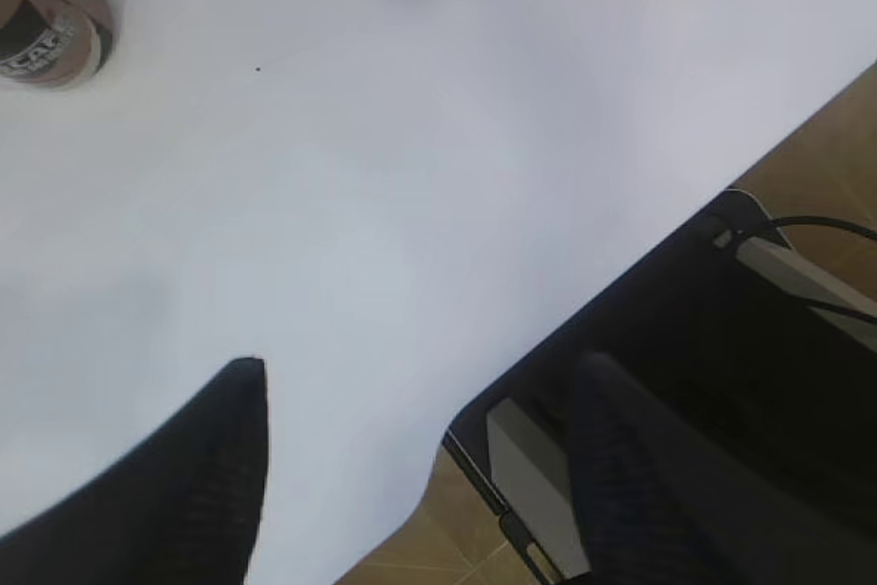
In the pointing direction, the distance still to close between the jaws and the bottle at (15, 12) is eighteen centimetres.
To be aimed dead at the bottle at (15, 12), I should move in my camera view up.
The arm's lateral step to align the jaws with the bottle at (15, 12) is fifteen centimetres to the left.
